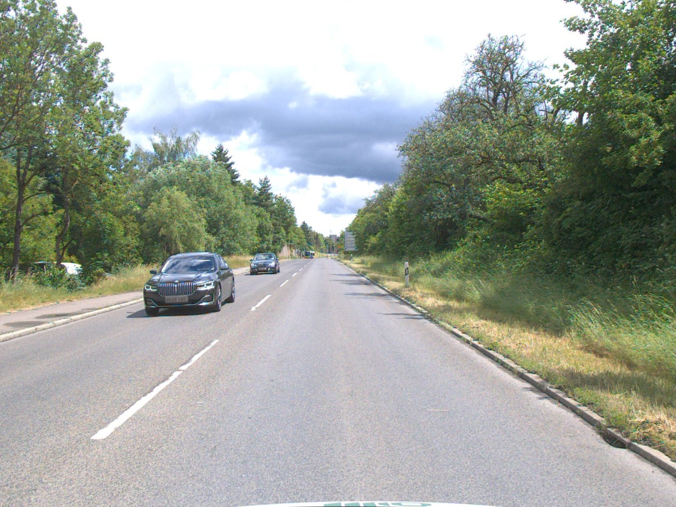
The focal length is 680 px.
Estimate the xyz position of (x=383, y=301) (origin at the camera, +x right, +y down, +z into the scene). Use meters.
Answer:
(1.41, 1.41, 21.01)

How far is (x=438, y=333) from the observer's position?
1306 centimetres

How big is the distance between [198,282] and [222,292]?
71 centimetres

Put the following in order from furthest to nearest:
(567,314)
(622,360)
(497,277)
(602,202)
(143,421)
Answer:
(497,277) → (602,202) → (567,314) → (622,360) → (143,421)

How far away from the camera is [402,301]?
2095 cm

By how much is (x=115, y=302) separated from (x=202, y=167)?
170ft

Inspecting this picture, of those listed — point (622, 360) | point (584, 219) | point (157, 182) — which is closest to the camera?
point (622, 360)

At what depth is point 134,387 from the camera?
7.75 m

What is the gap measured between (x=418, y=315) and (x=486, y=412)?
971 cm

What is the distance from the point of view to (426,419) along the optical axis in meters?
6.29

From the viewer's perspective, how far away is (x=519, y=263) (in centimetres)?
2362

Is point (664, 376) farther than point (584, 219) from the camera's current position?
No

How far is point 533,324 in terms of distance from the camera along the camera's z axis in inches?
563

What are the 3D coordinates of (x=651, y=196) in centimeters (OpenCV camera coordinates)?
(703, -122, 1523)

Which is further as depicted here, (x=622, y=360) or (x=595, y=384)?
(x=622, y=360)

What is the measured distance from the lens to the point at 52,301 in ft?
68.9

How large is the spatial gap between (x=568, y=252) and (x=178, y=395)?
1485 centimetres

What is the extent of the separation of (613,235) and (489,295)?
3538 mm

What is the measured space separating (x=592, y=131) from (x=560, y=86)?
1.59 meters

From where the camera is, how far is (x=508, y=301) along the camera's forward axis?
16.3 metres

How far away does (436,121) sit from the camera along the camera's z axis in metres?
36.4

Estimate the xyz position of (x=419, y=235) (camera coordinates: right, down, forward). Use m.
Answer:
(5.78, -1.20, 48.51)
